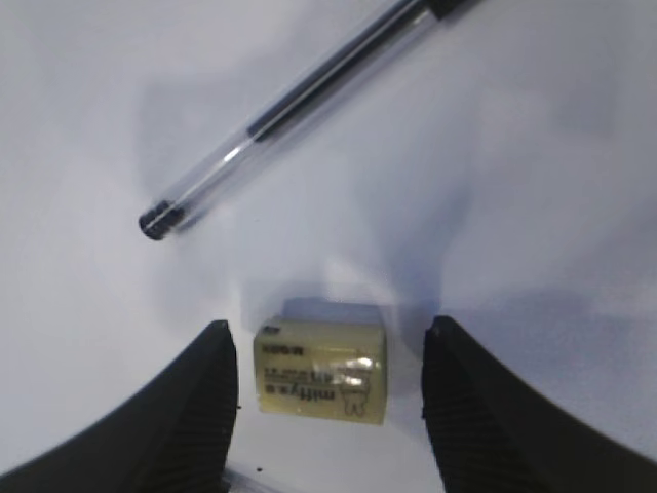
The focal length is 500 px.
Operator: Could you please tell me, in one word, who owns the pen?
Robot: Unknown
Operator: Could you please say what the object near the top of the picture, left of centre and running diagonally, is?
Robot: It is a pen with a clear barrel and dark ink inside.
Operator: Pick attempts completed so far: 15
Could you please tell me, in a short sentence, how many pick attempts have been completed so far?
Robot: So far, 15 pick attempts have been completed.
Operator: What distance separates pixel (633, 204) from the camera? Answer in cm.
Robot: 10.6 cm
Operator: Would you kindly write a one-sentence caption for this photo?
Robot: Two dark gripper fingers are positioned on either side of a small yellowish block on a pale surface.
